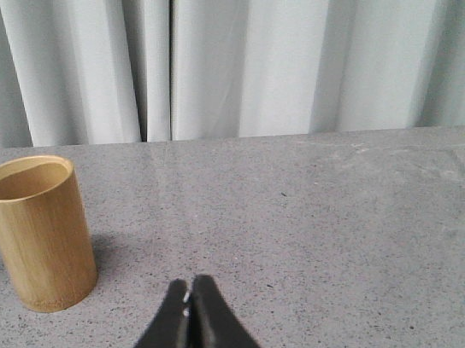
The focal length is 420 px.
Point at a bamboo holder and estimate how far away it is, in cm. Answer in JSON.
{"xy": [53, 243], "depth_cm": 36.4}
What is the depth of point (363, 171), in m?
0.60
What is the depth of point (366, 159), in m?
0.63
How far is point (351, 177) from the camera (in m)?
0.58
